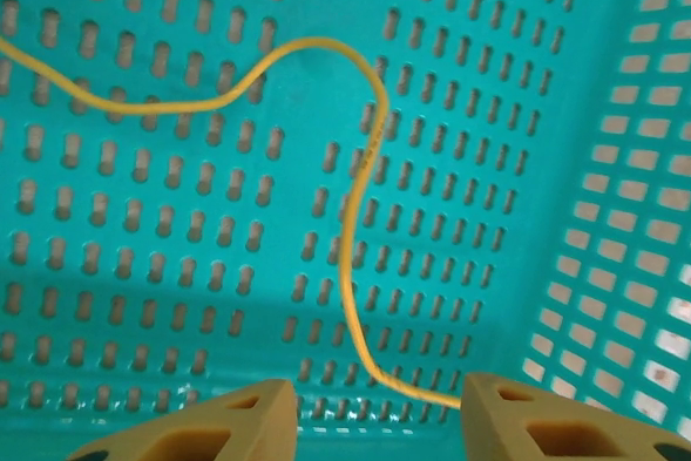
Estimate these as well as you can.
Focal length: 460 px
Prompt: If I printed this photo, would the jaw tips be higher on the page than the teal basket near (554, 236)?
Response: No

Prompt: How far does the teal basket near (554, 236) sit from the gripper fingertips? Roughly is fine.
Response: Roughly 11cm

